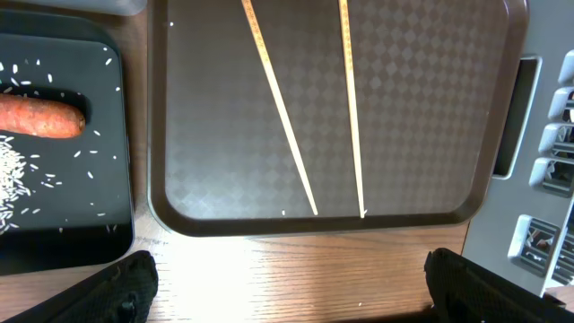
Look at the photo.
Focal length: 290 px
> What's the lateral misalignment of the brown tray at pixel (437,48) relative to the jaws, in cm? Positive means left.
-16.6
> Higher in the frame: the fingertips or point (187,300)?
the fingertips
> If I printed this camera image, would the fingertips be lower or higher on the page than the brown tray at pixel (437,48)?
lower
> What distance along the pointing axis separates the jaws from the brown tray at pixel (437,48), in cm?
27.8
